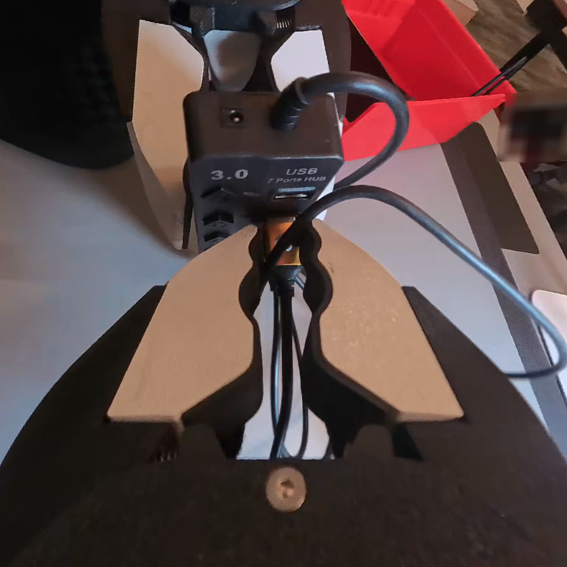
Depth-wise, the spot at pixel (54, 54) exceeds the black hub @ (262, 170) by 156 mm.
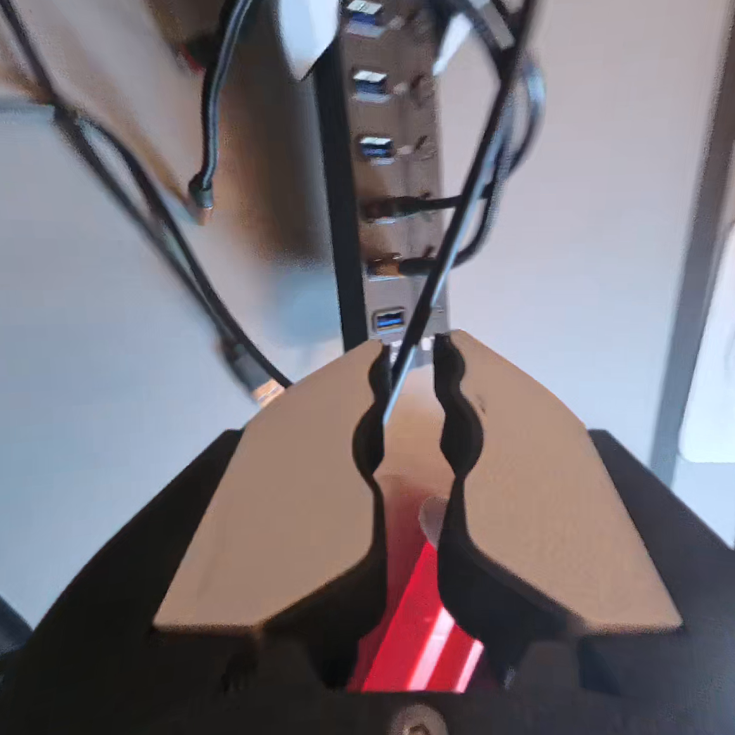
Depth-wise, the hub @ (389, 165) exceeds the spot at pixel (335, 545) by 129 mm.
